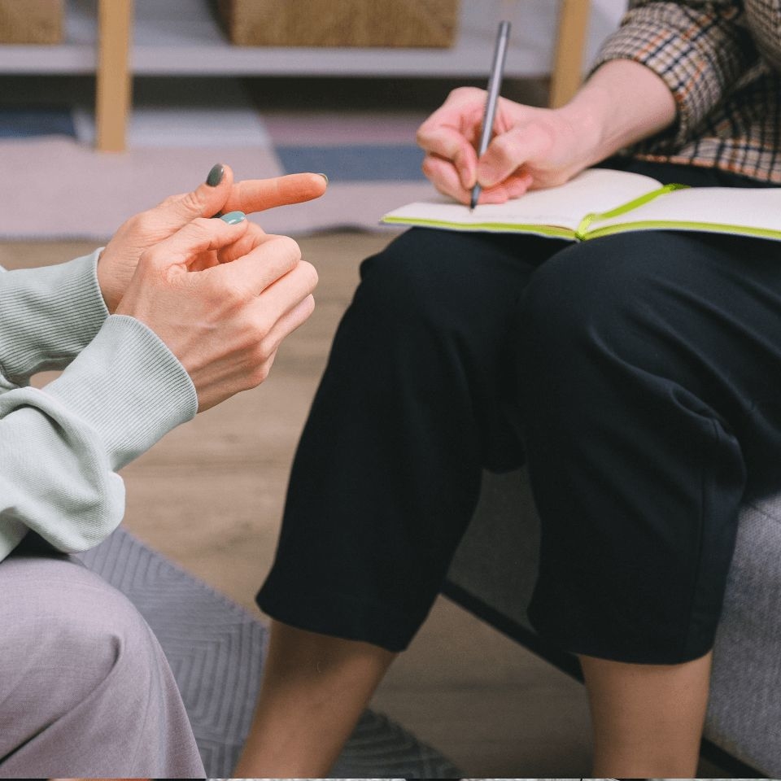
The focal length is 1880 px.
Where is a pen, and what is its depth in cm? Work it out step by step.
Position in the image: (492, 97)
Opposite edges: (471, 209), (505, 22)
Apparent span = sqrt((505 - 471)^2 + (209 - 22)^2) = 190 px
Real span: about 13.5 cm
Depth = focal length * real span / apparent span = 1880 * 13.5 / 190 = 133.6 cm
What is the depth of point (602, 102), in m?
1.370
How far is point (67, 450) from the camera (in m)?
0.980
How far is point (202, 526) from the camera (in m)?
1.659
